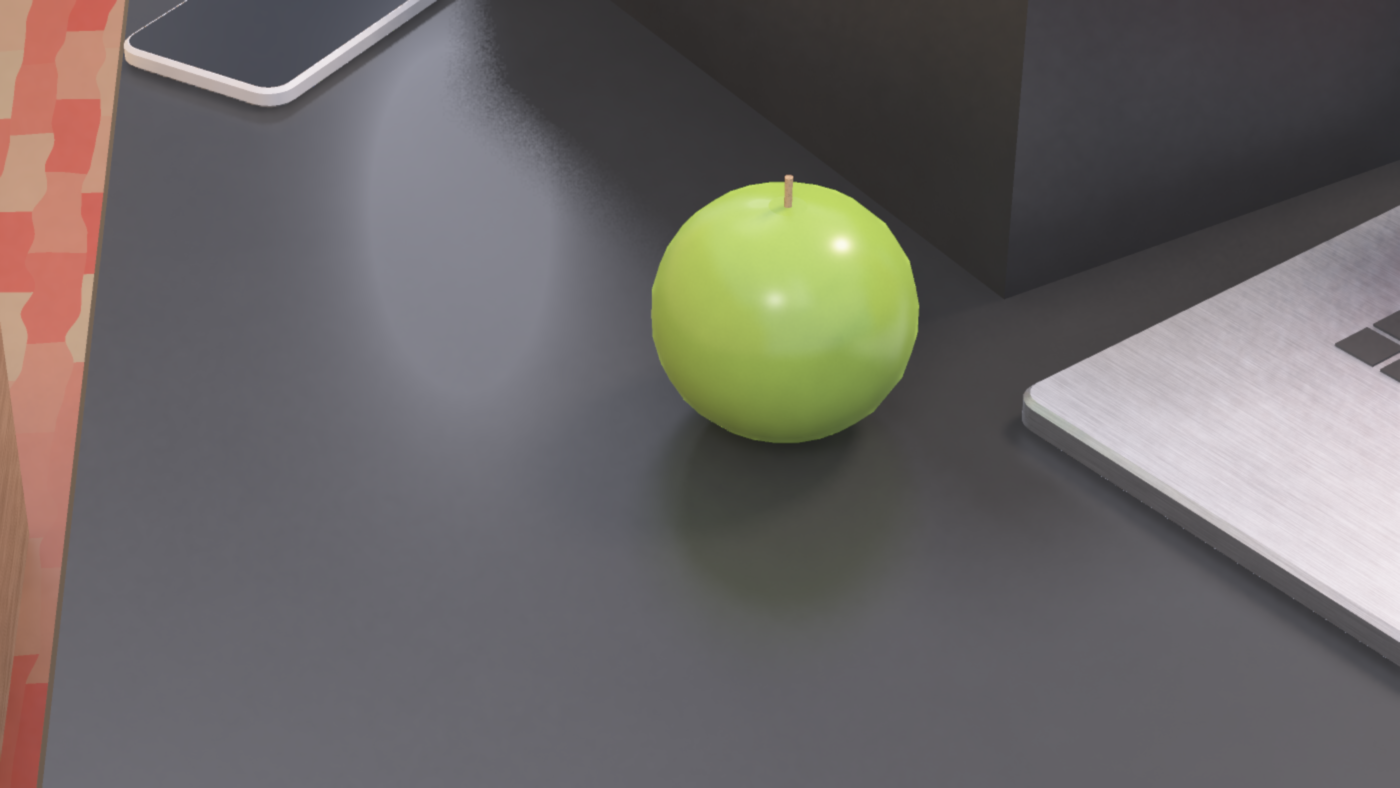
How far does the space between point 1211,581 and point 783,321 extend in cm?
14.9

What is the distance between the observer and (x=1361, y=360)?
100.1cm

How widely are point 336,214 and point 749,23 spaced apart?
0.171 meters

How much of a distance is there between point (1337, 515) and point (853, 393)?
5.91 inches

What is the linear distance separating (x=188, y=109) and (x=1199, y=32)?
37.6 centimetres

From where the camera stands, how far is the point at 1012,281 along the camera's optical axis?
1049mm

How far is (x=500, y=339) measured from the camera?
1.027 m

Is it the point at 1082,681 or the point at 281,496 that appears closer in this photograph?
the point at 1082,681

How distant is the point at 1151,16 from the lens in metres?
1.023

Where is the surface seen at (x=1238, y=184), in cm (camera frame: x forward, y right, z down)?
(108.9, 18.9, -7.4)

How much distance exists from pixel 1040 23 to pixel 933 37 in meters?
0.054

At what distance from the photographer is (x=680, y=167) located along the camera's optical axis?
1.122 m

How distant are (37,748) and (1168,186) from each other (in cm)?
100.8

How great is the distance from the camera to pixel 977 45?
101.9cm

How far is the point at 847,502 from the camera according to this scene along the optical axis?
954 mm

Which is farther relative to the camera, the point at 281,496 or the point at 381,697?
the point at 281,496

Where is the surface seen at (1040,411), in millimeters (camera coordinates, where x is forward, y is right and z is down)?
(978, 108, 6)

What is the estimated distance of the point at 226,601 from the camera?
0.910 meters

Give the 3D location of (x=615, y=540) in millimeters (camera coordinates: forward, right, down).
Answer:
(937, -26, 44)

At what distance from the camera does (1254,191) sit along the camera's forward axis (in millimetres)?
1096

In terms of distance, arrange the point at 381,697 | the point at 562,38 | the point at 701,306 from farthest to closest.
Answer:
the point at 562,38, the point at 701,306, the point at 381,697

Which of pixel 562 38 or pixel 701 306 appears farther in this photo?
pixel 562 38

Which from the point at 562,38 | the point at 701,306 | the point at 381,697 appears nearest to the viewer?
the point at 381,697
